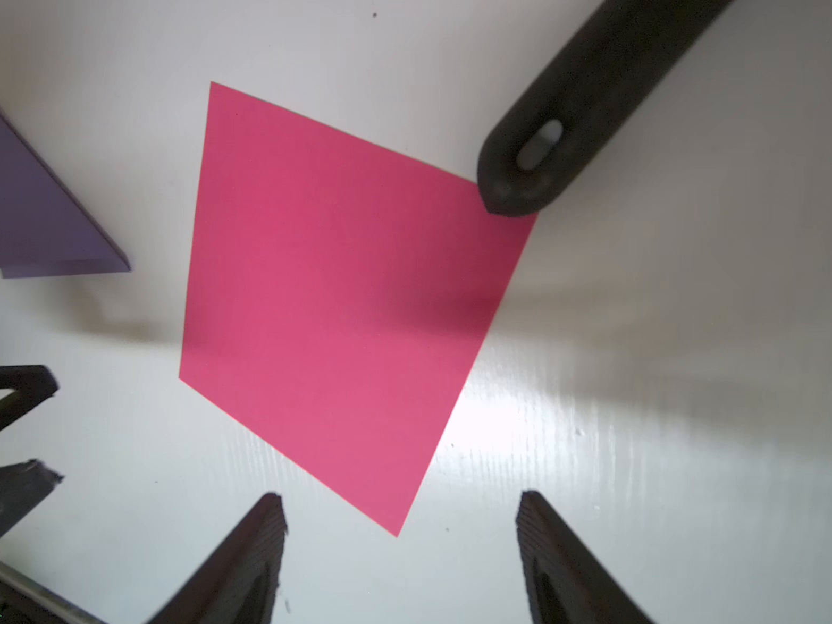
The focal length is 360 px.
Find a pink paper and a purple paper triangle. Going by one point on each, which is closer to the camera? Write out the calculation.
Pink paper: pixel (354, 260), depth ≈ 13.9 cm
Purple paper triangle: pixel (0, 216), depth ≈ 21.4 cm
Compare the depths: 13.9 < 21.4
Closer to the camera: pink paper
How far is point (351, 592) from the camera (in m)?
0.178
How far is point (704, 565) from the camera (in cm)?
11.6
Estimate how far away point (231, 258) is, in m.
0.161
